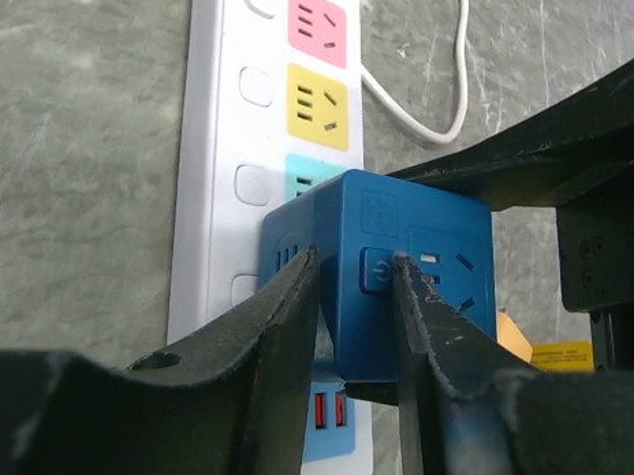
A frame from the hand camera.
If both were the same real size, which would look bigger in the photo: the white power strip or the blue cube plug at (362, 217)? the blue cube plug
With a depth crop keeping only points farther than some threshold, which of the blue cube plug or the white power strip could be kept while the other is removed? the white power strip
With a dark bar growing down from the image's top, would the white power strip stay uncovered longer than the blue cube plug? no
